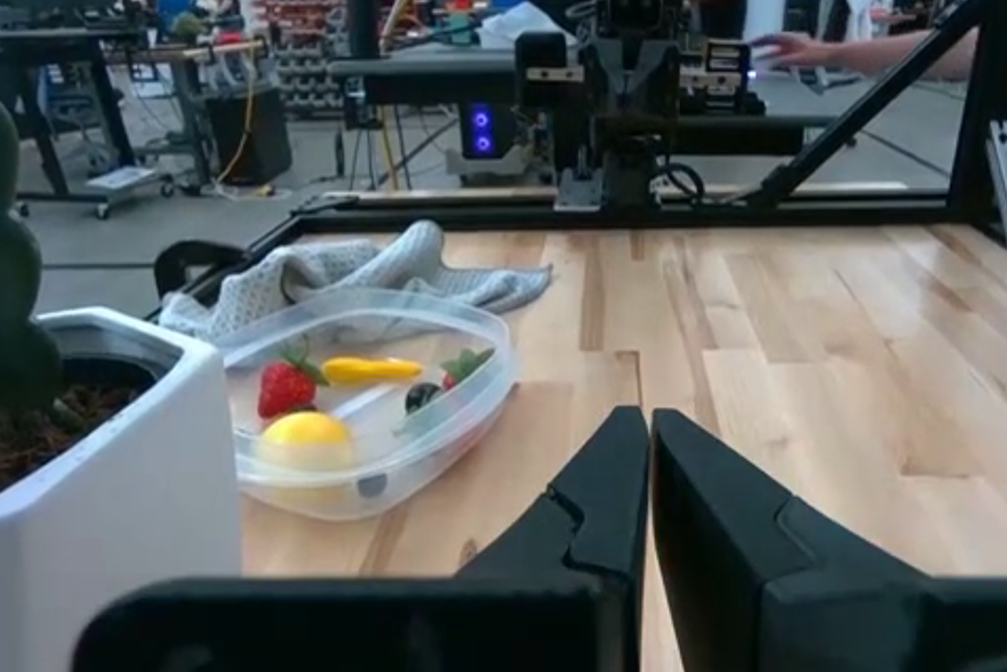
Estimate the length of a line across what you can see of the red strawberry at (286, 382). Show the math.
Real size ≈ 3.8 cm
Opposite edges: (260, 391), (319, 373)
Size in the image = √((319 − 260)² + (391 − 373)²) = 62 px
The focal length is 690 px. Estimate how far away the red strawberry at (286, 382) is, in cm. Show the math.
Distance from the camera = focal length × real size ÷ size in the image = 690 × 3.8 ÷ 62 = 42.3 cm
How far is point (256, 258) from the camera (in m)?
0.696
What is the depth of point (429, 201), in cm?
86.5
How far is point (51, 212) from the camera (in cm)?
404.2
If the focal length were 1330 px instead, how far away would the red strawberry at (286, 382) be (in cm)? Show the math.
Distance from the camera = focal length × real size ÷ size in the image = 1330 × 3.8 ÷ 62 = 81.5 cm
